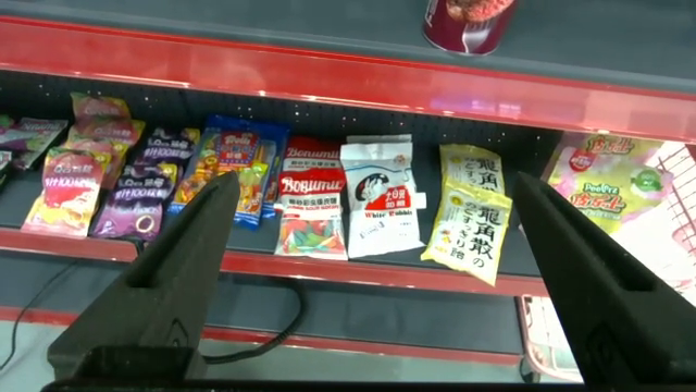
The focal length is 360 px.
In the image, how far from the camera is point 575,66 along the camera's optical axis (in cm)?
28.8

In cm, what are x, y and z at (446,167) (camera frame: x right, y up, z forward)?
(20.7, 6.4, 74.3)

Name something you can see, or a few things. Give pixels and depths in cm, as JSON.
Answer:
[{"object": "yellow packet", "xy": [473, 212], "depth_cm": 68.3}, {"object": "white packet", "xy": [381, 196], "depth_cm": 66.0}]

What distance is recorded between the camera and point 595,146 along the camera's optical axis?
1.859ft

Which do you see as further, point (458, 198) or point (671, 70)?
point (458, 198)

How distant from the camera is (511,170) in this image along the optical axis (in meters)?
0.768

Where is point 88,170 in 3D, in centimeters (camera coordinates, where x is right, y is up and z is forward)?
(-47.0, 5.1, 65.4)

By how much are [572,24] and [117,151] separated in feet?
2.452

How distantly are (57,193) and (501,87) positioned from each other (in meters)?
0.740

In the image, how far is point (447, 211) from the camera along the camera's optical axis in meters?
0.680

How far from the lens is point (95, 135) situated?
2.351 feet

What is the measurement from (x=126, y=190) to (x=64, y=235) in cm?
12.2

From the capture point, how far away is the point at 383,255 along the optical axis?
2.097 ft

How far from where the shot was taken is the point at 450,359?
38.17 inches

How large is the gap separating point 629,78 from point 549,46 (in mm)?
66

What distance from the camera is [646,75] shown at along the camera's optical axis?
28.9 cm

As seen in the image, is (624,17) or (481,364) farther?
(481,364)

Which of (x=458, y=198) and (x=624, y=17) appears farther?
(x=458, y=198)
